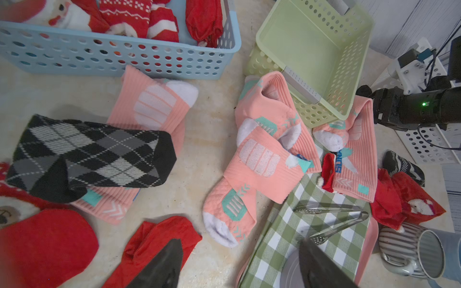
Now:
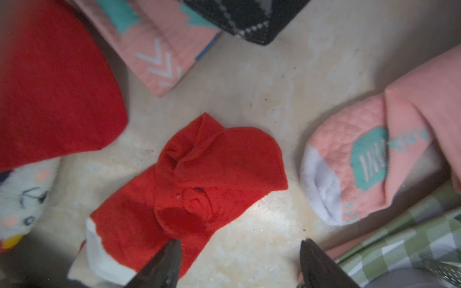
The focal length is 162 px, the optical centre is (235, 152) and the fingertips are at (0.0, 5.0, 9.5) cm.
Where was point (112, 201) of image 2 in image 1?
out of view
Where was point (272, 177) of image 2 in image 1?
[190, 237]
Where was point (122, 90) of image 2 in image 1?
[94, 230]
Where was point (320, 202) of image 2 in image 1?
[220, 237]
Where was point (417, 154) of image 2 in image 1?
[253, 193]
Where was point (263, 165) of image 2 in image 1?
[182, 233]
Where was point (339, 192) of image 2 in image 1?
[227, 227]
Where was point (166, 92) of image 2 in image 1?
[120, 221]
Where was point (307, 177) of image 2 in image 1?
[208, 228]
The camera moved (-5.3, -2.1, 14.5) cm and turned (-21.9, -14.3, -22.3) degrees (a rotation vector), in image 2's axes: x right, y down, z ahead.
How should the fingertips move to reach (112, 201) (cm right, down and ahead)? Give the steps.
Same point in image 1: out of view, so can't triangulate
Depth ~ 12.2 cm
Right of the camera ~ -9.4 cm
Down from the camera ~ 3.5 cm
Offset = (right, down, depth) - fingertips = (-9.4, 3.5, 12.2) - (0.0, 5.0, 9.5) = (-9.4, -1.5, 2.7) cm
Would closing now pinch that exact spot? no
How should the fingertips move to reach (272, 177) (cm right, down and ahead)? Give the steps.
Same point in image 1: (190, 237)
Lens distortion: small
Without the rotation = (190, 237) rotated by (21.9, 14.3, 22.3) degrees = (220, 155)
Parallax in x = 220 - 272 = -52 px
Pixels from centre = 220 - 235 = -15 px
Depth = (focal length * move right - pixels from centre * move ahead) / parallax = (162 * (-5.3) - (-15) * 14.5) / (-52) = (-858.6 - (-217.5)) / (-52) = -641.1 / (-52) = 12.3 cm
Right of the camera = (x - centre x) * depth / focal length = (272 - 235) * 12.3 / 162 = 2.8 cm
Down from the camera = (y - centre y) * depth / focal length = (177 - 152) * 12.3 / 162 = 1.9 cm
Offset = (right, down, depth) - fingertips = (2.8, 1.9, 12.3) - (0.0, 5.0, 9.5) = (2.8, -3.1, 2.8) cm
Would closing now pinch that exact spot? no
